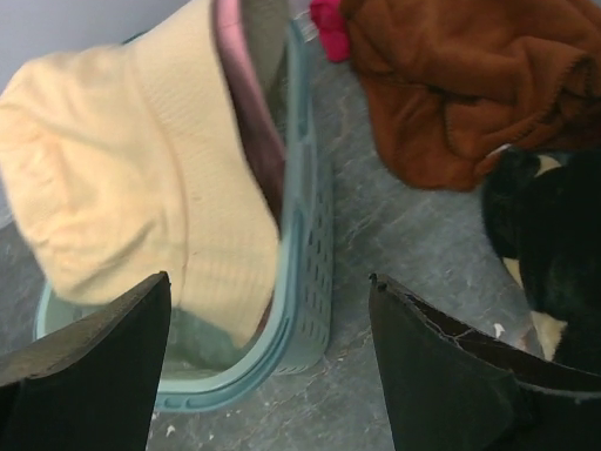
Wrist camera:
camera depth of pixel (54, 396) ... 6.8 centimetres.
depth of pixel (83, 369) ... 7.8 centimetres.
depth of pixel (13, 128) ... 26.8 centimetres.
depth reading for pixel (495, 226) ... 38.6 centimetres.
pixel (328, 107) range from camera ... 50.7 centimetres.
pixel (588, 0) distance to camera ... 40.0 centimetres.
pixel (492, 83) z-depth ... 39.8 centimetres.
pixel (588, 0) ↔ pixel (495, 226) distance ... 20.6 centimetres.
